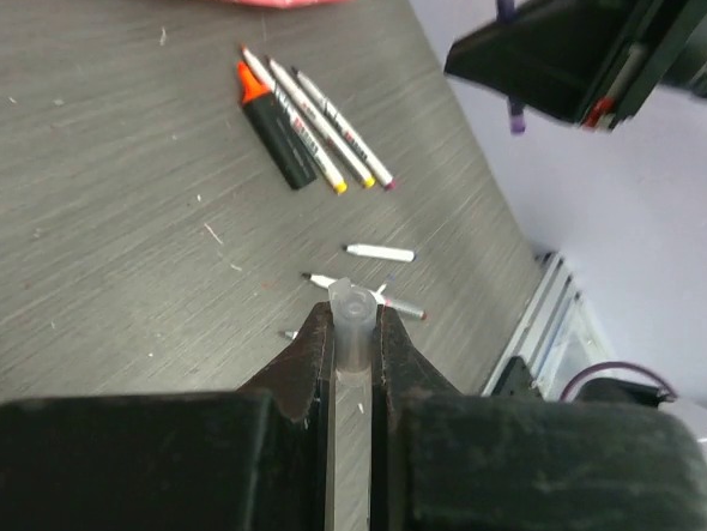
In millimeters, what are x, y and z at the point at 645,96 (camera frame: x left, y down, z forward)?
(-145, -84, 230)

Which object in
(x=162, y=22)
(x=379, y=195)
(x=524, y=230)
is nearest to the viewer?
(x=162, y=22)

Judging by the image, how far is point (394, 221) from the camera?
433 mm

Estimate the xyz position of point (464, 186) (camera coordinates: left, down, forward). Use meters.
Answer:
(-0.125, -0.089, 0.527)

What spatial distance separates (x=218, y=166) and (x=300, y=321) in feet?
0.400

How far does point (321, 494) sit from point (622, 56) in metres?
0.250

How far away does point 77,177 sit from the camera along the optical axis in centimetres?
25.7

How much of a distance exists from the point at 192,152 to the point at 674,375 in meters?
0.700

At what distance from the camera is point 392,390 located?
0.267ft

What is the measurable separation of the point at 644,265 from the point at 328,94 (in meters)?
0.465

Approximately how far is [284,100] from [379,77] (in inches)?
5.50

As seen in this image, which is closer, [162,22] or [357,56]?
[162,22]

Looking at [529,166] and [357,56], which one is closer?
[357,56]

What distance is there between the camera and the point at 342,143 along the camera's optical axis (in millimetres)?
393

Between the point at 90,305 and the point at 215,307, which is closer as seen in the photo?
the point at 90,305

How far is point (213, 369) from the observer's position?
0.288 metres

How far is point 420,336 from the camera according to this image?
424 mm

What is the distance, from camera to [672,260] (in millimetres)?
576

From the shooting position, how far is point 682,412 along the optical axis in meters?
0.354

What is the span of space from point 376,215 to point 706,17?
0.260m

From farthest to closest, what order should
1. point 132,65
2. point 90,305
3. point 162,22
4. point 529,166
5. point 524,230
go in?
point 524,230 → point 529,166 → point 162,22 → point 132,65 → point 90,305

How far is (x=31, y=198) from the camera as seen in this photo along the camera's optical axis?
0.241 m

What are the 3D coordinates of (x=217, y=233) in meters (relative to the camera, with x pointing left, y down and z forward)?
(0.089, -0.021, 0.308)
